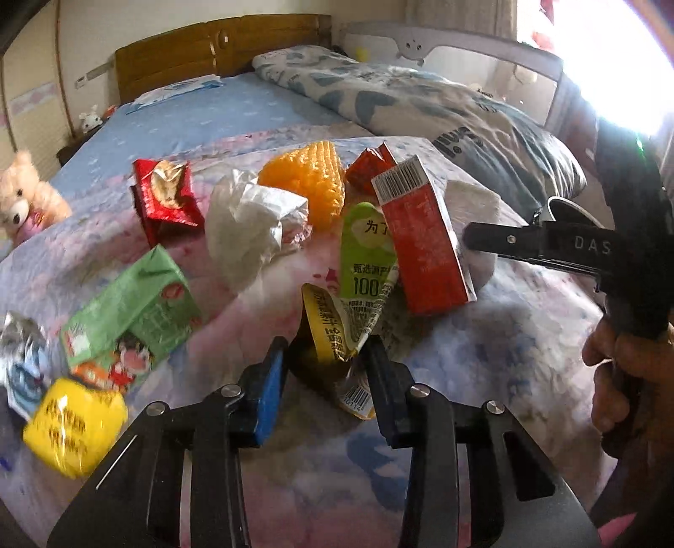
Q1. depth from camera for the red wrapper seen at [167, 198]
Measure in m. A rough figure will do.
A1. 0.19m

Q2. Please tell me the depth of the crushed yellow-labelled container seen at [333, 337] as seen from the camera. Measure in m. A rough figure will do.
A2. 0.10m

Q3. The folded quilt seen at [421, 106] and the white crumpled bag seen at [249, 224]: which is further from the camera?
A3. the folded quilt

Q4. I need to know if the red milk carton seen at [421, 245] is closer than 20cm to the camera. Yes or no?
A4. yes

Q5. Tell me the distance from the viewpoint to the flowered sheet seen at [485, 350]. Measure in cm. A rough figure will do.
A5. 14cm

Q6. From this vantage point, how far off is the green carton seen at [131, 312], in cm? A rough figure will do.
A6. 10cm

